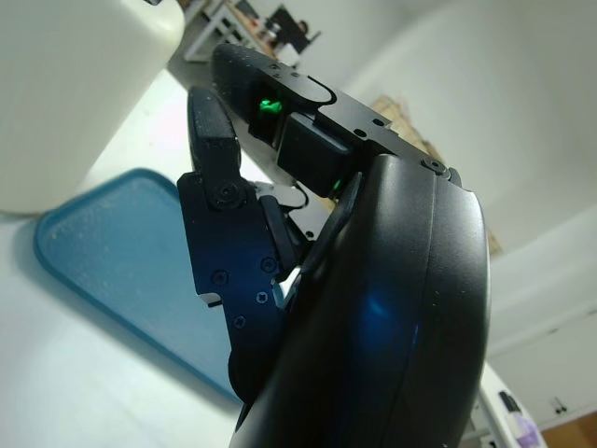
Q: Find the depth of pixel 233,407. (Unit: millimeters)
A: ~243 mm
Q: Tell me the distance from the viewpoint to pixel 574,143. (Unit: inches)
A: ~116.9 in
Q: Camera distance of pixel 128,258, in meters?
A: ~0.243 m
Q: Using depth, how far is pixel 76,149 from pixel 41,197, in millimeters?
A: ~45 mm
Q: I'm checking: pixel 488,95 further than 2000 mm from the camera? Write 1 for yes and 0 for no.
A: 1
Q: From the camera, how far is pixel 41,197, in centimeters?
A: ~17.8 cm
